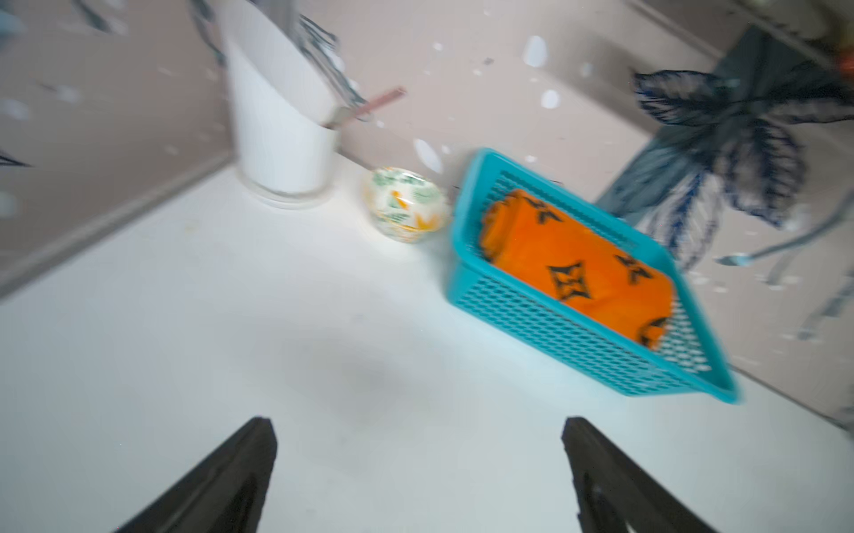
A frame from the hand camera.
Input: Which way, left or right, should you tell someone standing in front of the camera and facing it to turn so the pillowcase is straight ahead? Return JSON.
Output: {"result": "left"}
Input: Tapping the pillowcase on its right edge sends it which way, away from the centre or toward the centre of the image? Return JSON.
Output: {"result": "toward the centre"}
